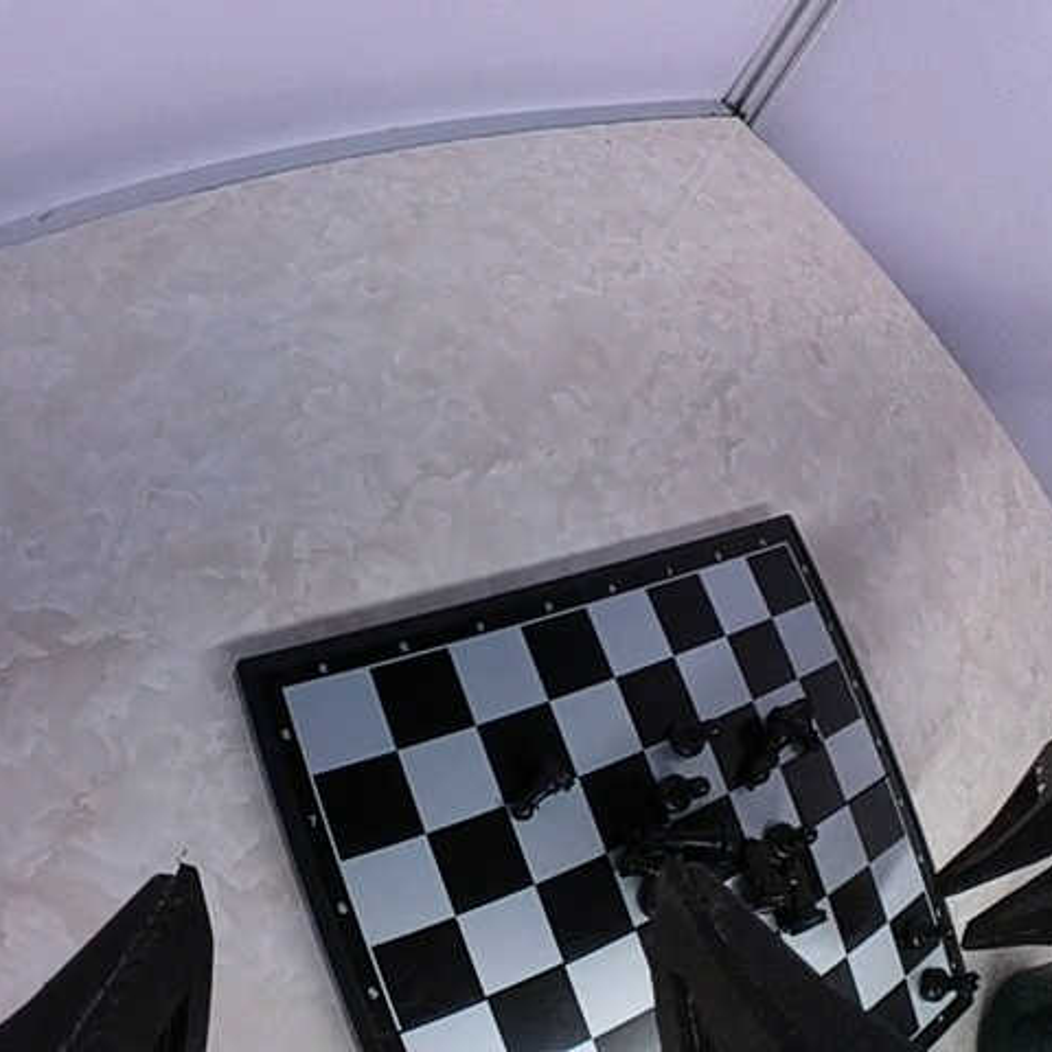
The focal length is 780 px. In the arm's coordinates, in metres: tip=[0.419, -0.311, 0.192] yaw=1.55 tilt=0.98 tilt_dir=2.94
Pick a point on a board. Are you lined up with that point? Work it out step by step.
Board: at (483, 930)
Spot straight below the gripper: (295, 911)
Gap right in the picture ≈ 0.063 m
Gap up in the picture ≈ -0.007 m
Picture right, in the arm's axes = (cos(yaw), sin(yaw)) = (cos(1.55), sin(1.55)) = (0.021, 1.000)
Picture up, in the arm's axes = (-sin(yaw), cos(yaw)) = (-1.000, 0.021)
Move = gap right * picture right + gap up * picture up = 0.063 * (0.021, 1.000) + (-0.007) * (-1.000, 0.021) = (0.008, 0.063) m
Target = tip + move = (0.419, -0.311) + (0.008, 0.063) = (0.427, -0.248) m
Length of the move = sqrt(0.008^2 + 0.063^2) = 0.064 m
Lined up (within 0.02 m)? 0.064 >= 0.02, so no
